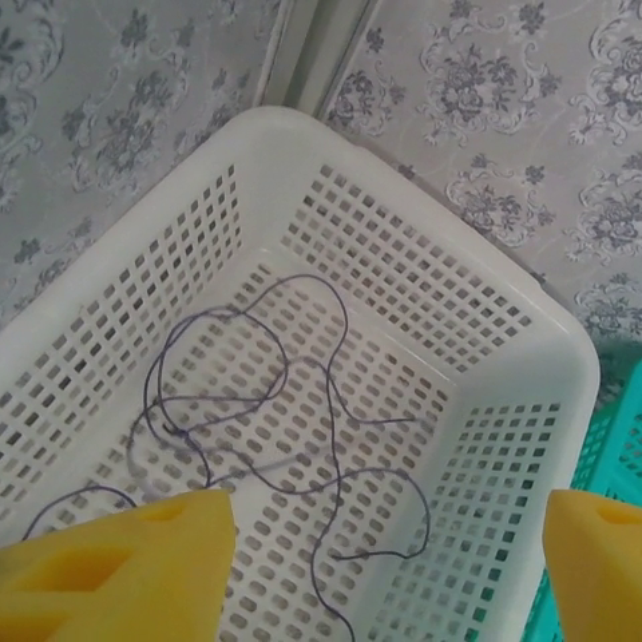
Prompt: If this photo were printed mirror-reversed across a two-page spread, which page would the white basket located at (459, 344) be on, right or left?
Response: left

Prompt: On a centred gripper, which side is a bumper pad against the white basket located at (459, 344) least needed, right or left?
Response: left

